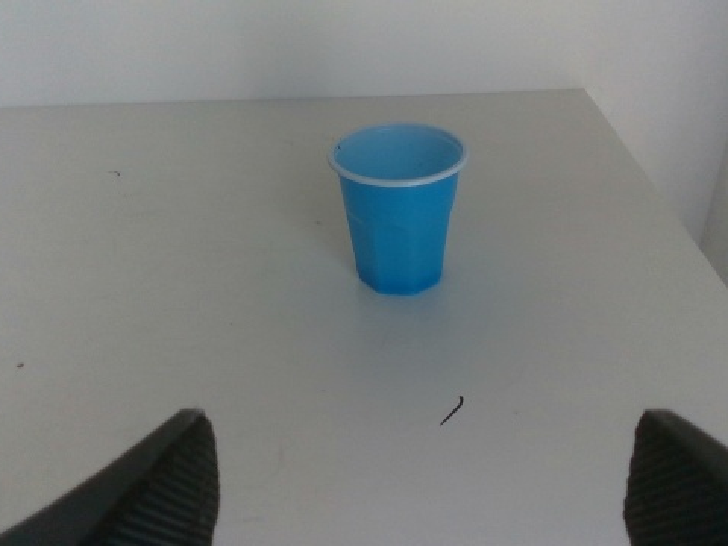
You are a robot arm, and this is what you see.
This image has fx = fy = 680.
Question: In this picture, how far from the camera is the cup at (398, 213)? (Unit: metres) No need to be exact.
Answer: 0.34m

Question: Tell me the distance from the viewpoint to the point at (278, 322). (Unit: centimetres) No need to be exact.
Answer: 37cm

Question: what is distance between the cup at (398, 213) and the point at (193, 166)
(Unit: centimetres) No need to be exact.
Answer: 24cm

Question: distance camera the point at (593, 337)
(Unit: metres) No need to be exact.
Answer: 0.34m

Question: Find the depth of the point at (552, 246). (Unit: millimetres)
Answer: 413mm

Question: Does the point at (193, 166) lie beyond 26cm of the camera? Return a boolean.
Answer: True

